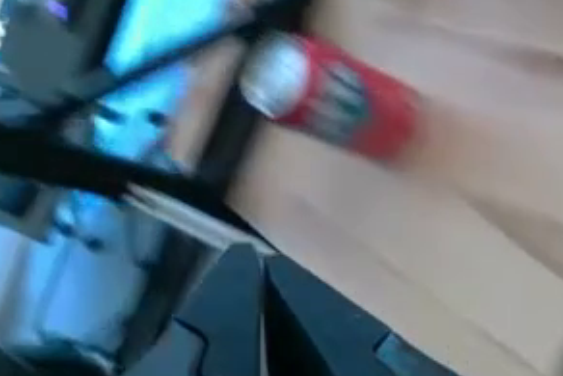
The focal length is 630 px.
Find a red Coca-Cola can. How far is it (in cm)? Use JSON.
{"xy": [311, 87], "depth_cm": 41.4}
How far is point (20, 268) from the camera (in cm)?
354.4
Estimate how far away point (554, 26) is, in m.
0.40
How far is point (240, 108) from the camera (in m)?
0.66
